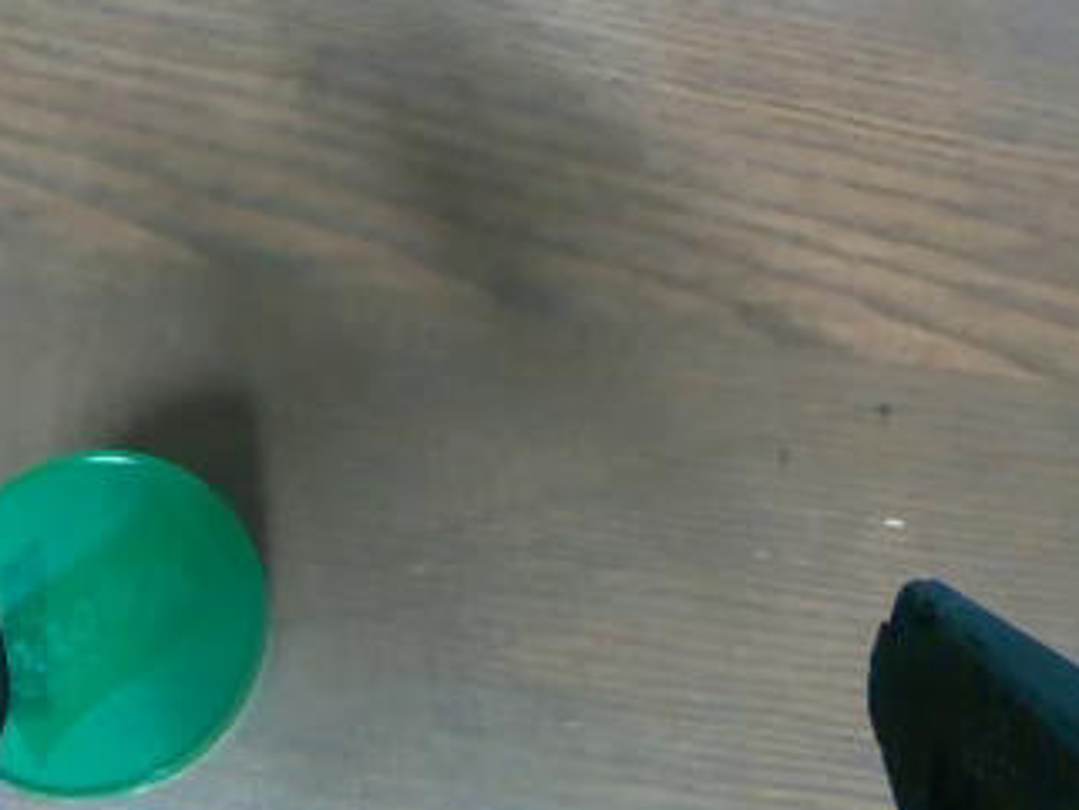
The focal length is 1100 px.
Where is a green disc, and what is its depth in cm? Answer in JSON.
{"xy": [105, 546], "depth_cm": 21.1}
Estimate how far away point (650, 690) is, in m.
0.298
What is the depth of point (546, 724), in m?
0.291
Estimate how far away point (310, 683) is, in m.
0.287
